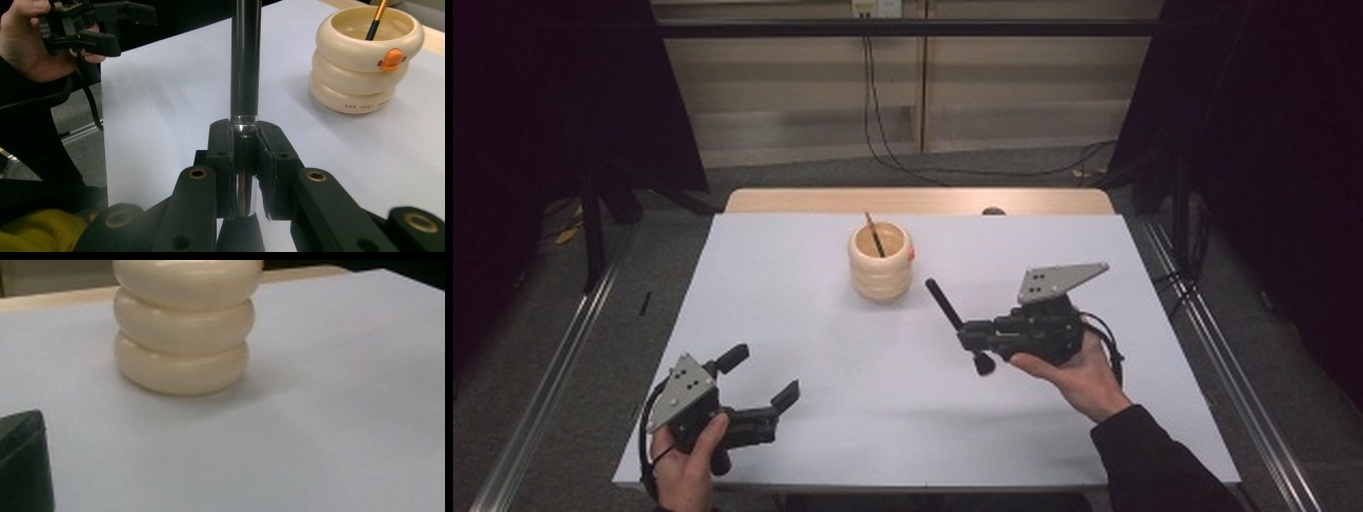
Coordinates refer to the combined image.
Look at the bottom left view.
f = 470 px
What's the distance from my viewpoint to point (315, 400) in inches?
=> From the viewpoint of this photo, point (315, 400) is 13.8 inches away.
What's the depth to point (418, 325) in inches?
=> The depth of point (418, 325) is 20.7 inches.
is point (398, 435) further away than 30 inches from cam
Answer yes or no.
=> no
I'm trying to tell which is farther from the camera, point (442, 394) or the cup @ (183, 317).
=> Given point (442, 394) and the cup @ (183, 317), the farther one from the lens is point (442, 394).
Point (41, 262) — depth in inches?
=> The camera sees point (41, 262) at a depth of 59.3 inches.
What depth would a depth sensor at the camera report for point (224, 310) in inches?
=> From where the picture was taken, point (224, 310) is about 12.3 inches away.
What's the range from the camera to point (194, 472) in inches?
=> The camera sees point (194, 472) at a depth of 10.4 inches.
